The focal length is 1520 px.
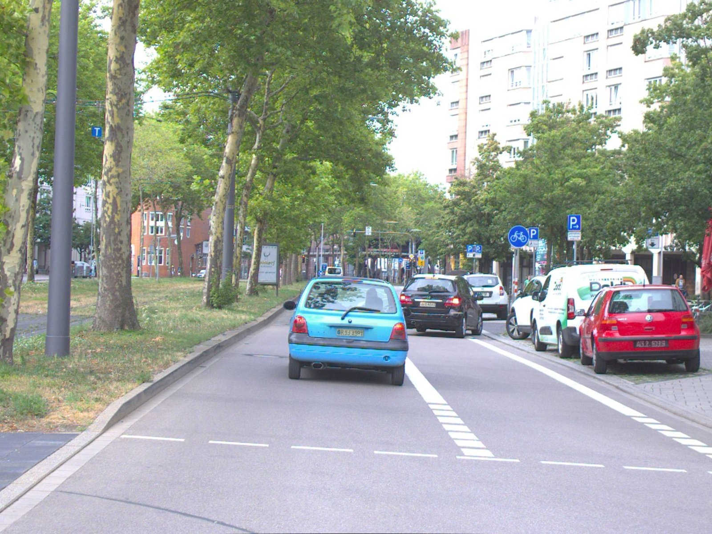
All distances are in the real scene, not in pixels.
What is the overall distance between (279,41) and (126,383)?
27911 mm

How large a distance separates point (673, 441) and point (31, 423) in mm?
6521

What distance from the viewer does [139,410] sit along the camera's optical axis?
47.1 feet

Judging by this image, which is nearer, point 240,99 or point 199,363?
point 199,363

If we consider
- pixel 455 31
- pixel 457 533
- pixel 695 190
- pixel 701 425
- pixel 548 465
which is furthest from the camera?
pixel 455 31

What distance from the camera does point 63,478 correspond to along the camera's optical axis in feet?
34.4

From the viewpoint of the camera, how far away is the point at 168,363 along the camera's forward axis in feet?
65.0

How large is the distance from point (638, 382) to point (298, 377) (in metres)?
5.63

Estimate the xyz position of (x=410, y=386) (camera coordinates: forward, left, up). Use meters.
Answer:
(19.55, -0.70, -1.52)

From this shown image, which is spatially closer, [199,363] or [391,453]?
[391,453]

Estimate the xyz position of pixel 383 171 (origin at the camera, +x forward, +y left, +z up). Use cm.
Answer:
(7632, -138, 475)

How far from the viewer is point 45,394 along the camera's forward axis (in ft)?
47.7

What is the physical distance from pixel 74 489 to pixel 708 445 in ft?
24.8

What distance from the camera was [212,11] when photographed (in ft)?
133

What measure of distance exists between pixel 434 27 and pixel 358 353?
2699 cm

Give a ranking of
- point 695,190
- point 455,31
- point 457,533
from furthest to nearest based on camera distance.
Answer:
point 455,31 → point 695,190 → point 457,533

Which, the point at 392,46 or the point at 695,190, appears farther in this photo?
the point at 392,46

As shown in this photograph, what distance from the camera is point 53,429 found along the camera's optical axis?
43.0ft

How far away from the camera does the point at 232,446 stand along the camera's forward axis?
12906 millimetres

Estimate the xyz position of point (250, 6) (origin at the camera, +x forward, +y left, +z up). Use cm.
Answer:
(4018, 277, 682)

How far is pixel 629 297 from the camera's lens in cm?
2455

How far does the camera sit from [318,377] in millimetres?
21112

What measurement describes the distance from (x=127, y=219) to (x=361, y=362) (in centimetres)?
696
